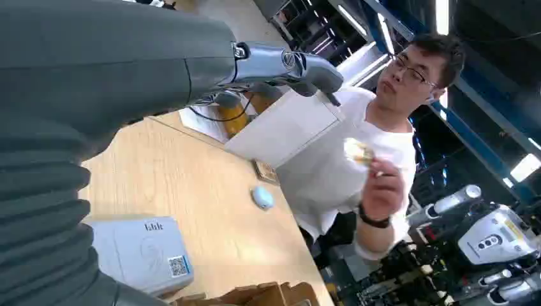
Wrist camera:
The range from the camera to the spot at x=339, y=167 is 77.4 cm.
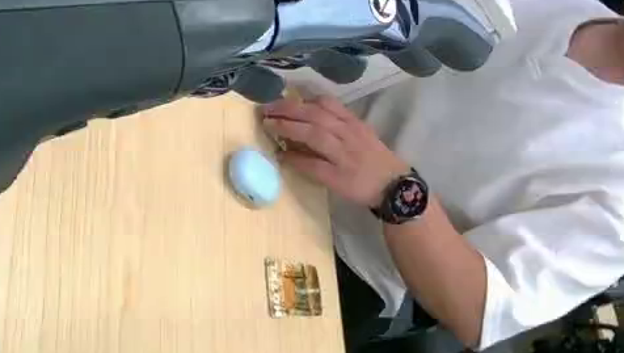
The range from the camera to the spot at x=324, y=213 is 65.0 cm.
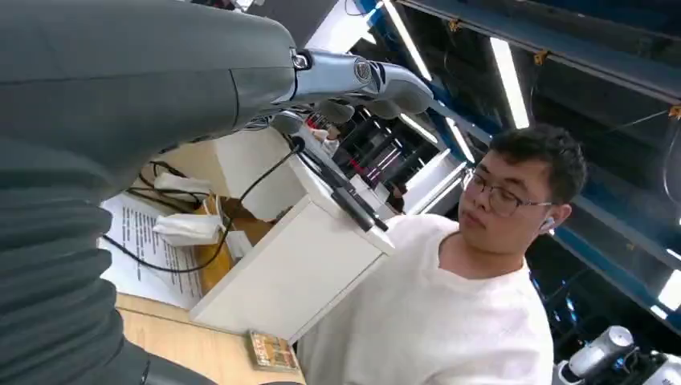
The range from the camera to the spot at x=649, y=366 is 141.9 cm.
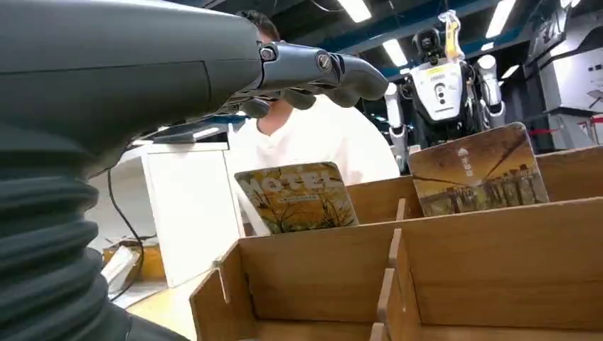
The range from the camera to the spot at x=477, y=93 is 175.4 cm.
